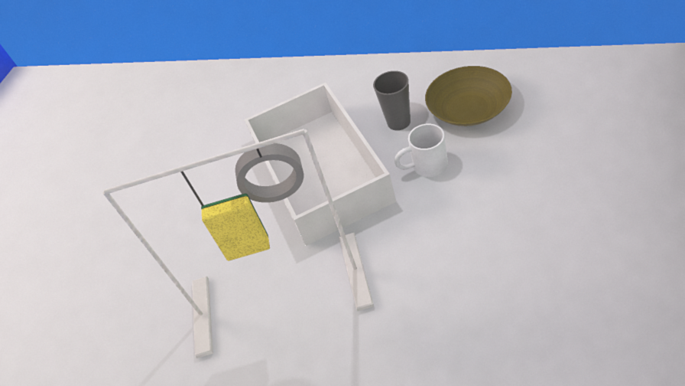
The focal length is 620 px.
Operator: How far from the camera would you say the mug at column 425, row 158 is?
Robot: 1.19 m
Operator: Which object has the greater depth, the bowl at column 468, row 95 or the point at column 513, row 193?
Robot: the bowl at column 468, row 95
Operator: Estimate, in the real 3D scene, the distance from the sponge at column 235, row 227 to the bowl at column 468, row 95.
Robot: 0.65 m
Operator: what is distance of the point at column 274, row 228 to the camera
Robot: 1.23 m
